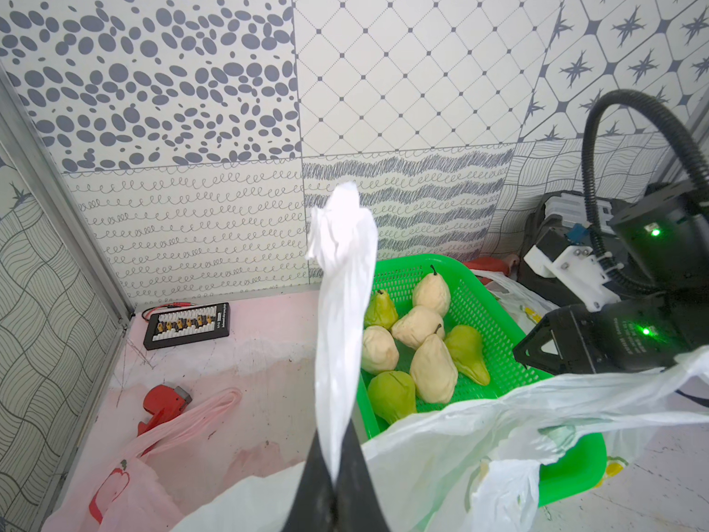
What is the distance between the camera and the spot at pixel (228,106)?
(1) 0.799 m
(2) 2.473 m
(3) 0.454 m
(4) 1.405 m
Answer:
3
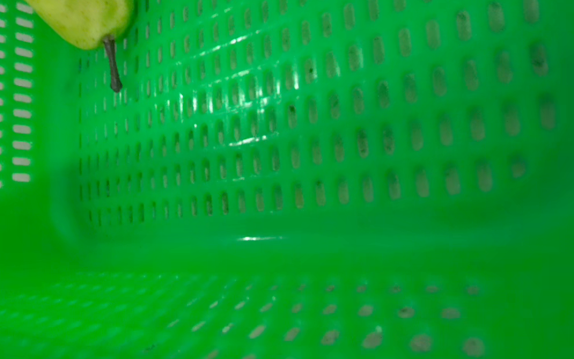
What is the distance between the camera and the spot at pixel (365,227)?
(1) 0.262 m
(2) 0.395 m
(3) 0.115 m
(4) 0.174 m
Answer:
3
